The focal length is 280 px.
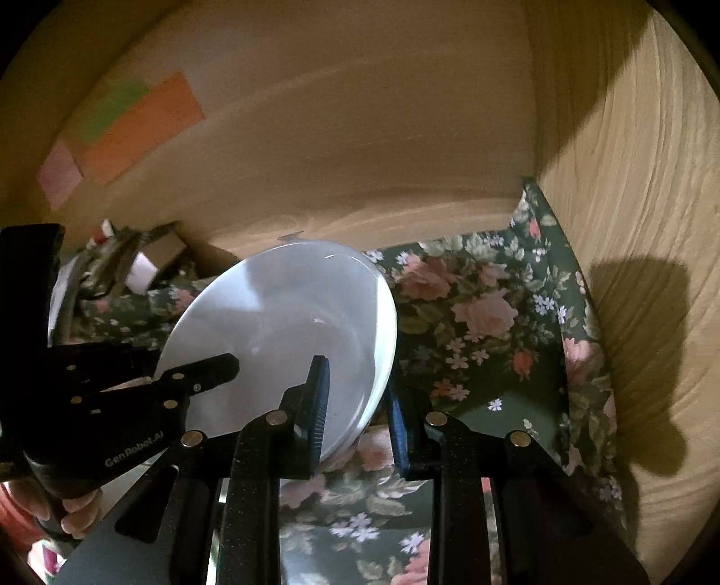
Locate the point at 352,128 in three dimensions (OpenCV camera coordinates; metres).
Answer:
(0.000, -0.155, 0.220)

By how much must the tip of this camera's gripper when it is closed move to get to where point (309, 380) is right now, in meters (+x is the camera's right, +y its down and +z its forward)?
(-0.017, -0.006, -0.028)

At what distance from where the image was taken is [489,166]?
23.2cm

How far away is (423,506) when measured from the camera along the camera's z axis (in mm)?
134

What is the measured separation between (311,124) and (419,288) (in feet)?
0.618

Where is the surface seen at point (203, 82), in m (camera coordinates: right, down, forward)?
(-0.140, -0.204, 0.175)

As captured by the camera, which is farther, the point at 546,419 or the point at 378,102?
the point at 378,102

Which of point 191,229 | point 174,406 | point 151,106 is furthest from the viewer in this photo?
point 191,229

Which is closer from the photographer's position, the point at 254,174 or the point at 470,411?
the point at 470,411

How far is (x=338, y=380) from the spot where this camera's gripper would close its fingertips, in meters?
0.028

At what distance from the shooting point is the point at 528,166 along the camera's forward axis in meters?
0.221

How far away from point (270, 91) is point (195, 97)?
80 millimetres

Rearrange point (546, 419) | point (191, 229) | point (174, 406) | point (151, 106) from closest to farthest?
point (174, 406) < point (546, 419) < point (151, 106) < point (191, 229)

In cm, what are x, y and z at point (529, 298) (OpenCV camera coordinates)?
(16.1, 0.0, 21.6)

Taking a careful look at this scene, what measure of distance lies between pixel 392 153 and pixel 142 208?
1.059ft

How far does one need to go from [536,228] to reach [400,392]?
0.802 ft

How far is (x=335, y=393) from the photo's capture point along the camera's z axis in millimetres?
150

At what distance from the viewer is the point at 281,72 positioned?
0.178 meters

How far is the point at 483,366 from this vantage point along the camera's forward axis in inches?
7.42

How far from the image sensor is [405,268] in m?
0.289

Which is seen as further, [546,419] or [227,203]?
[227,203]

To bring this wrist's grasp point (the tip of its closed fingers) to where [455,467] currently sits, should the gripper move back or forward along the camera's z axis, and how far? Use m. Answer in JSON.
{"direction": "back", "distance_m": 0.072}

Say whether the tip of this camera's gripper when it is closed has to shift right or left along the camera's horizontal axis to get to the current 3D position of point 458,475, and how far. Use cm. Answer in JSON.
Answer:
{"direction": "right", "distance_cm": 2.5}

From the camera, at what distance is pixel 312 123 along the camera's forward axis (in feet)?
0.715

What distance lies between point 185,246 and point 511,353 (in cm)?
39.2

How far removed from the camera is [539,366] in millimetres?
173

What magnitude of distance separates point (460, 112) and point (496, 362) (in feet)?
0.713
